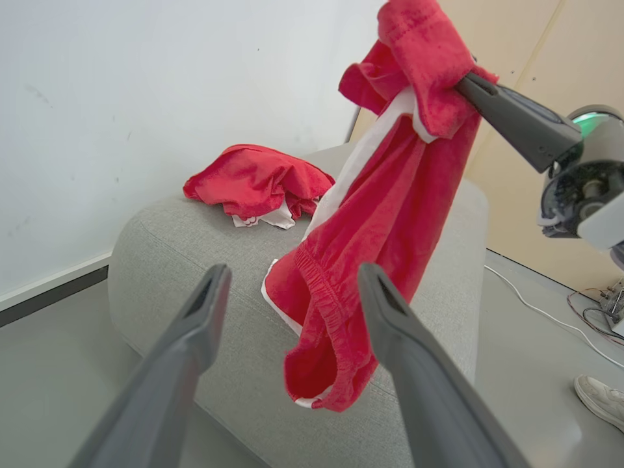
I'd like to know how much farther the spot at (153, 58) is than the spot at (28, 426) from where the camera is.
(A) 17 cm
(B) 33 cm
A
What distance is the seat @ (175, 240) from the camera at?
(A) 17 cm
(B) 28 cm
(C) 71 cm
(D) 44 cm
D
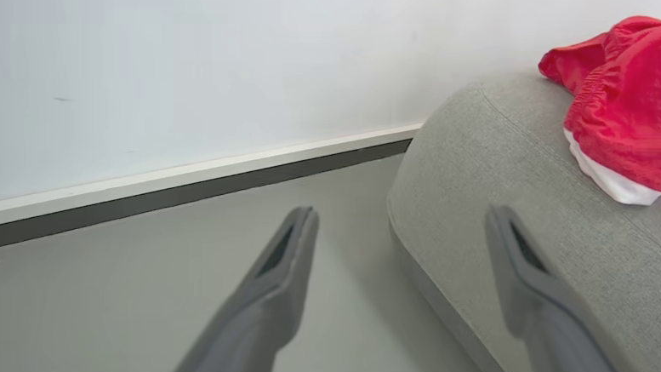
I'd like to know how much farther the spot at (238, 203) is than the spot at (373, 334) from where the camera is.
(A) 12 cm
(B) 4 cm
(C) 6 cm
(D) 9 cm
A
What distance is the clothing @ (655, 90) from the camera at?
(A) 32 cm
(B) 16 cm
A
